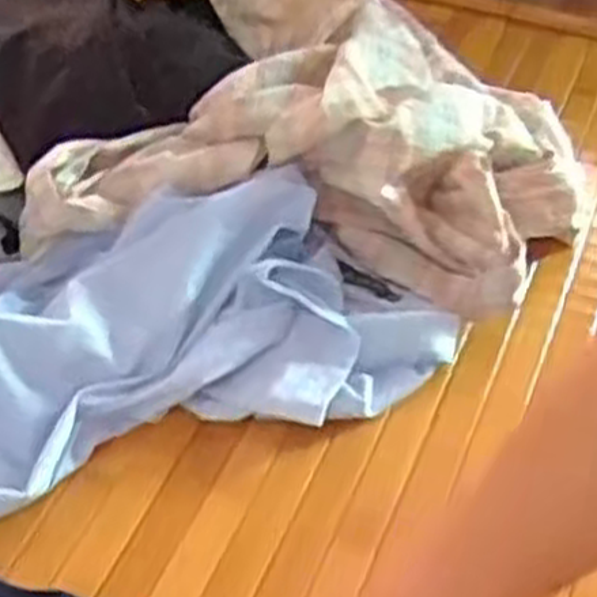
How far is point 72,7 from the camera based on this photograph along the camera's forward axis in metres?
0.777

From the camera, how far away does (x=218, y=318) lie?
656mm

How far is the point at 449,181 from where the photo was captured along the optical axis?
70.5 cm

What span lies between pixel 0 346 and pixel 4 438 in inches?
2.13

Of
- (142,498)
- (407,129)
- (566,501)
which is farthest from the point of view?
(407,129)

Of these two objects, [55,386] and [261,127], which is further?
[261,127]

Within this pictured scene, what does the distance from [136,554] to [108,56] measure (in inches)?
14.31

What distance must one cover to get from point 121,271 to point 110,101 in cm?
20.5

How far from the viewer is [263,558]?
615 millimetres

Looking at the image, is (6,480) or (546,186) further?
(546,186)

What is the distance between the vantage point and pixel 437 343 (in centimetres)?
66.8

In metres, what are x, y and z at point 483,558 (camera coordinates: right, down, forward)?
(0.075, 0.105, 0.430)

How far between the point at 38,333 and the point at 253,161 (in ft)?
0.603

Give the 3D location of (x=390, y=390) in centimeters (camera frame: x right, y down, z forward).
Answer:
(5.8, 5.8, 66.3)

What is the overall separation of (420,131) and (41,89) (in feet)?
1.066

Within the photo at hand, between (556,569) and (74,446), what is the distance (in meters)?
0.315

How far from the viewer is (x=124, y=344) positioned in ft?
2.092

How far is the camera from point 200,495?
0.622m

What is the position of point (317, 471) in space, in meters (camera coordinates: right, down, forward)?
(0.011, 0.104, 0.638)

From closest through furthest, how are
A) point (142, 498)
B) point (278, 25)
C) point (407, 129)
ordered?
point (142, 498)
point (407, 129)
point (278, 25)

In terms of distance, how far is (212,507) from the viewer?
2.031ft

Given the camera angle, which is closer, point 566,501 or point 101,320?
point 566,501

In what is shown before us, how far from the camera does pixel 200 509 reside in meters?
0.618
